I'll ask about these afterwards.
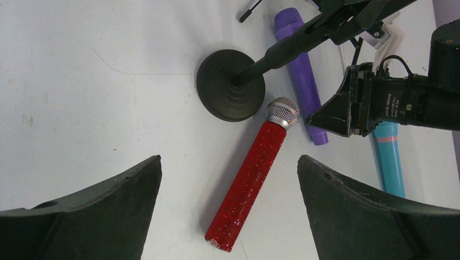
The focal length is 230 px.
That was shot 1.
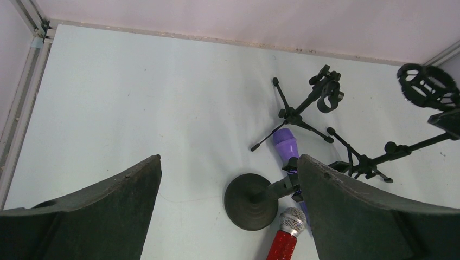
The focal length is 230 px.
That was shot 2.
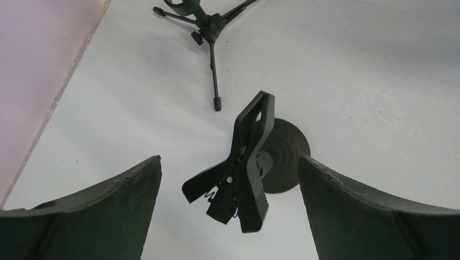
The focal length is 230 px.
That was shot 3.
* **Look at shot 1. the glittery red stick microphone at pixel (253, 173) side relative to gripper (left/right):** Right
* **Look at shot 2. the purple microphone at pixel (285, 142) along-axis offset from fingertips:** 8.5 inches
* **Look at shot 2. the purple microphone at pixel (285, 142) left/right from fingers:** Right 4.5 inches
